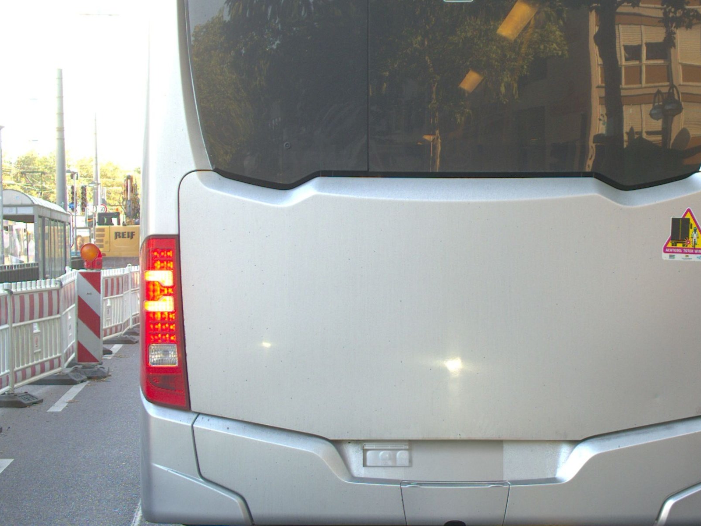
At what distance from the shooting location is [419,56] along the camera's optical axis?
575 cm

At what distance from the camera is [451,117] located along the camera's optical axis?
5.79m

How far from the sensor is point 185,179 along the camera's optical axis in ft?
19.1

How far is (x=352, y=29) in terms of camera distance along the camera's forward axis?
5.73 metres

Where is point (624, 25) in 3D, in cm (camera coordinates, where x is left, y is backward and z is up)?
(-105, -577, 91)

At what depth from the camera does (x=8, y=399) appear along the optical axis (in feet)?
44.0

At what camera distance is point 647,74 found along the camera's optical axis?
5.76 meters

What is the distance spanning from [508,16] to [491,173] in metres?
0.59

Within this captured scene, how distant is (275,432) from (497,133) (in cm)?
143

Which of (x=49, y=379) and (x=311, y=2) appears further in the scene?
(x=49, y=379)

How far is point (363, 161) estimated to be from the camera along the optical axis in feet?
19.1

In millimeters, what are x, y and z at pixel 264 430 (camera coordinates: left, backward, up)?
(333, -5826, -645)

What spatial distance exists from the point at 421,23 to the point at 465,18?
0.17m

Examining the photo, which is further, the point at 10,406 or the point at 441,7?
the point at 10,406

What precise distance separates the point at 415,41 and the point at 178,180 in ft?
3.47

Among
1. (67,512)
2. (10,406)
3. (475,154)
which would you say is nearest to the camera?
(475,154)

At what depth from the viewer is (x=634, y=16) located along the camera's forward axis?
579 cm

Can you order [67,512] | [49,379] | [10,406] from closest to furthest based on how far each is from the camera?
[67,512] → [10,406] → [49,379]

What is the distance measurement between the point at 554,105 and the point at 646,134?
14.5 inches

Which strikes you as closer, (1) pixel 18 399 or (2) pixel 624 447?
(2) pixel 624 447

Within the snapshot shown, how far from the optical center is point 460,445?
5.81m

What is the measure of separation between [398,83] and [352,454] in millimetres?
1430

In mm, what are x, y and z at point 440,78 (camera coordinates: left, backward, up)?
(-346, -5724, 700)
